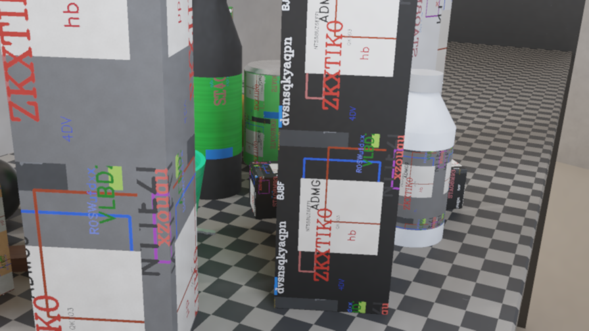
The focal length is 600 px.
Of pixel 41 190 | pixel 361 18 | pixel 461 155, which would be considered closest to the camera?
pixel 41 190

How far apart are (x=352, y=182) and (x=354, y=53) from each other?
0.076 metres

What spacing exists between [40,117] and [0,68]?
0.735 m

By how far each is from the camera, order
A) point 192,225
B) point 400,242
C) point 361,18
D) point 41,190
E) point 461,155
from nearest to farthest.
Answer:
point 41,190 → point 361,18 → point 192,225 → point 400,242 → point 461,155

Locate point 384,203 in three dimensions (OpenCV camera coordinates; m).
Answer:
(0.054, 0.023, 0.359)

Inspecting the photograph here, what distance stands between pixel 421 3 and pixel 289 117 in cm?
34.2

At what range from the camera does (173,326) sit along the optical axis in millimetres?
313

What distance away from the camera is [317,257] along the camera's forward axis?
0.373 meters

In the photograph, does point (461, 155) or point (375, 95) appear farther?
point (461, 155)

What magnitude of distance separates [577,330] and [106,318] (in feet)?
6.628

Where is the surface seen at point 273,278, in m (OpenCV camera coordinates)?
(-0.015, 0.080, 0.424)

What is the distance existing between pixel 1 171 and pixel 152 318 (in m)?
0.240

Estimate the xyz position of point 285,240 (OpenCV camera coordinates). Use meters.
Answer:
(-0.006, 0.047, 0.371)

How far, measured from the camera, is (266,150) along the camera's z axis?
0.621 m

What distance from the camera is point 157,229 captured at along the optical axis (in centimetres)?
29.2

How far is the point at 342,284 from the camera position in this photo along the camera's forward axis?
0.378 m

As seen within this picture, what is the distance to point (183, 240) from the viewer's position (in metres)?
0.326

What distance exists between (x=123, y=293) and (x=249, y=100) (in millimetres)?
343

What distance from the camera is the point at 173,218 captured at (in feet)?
0.985

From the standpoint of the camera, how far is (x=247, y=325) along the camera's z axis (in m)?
0.368

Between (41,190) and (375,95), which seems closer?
(41,190)

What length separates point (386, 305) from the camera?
381 mm
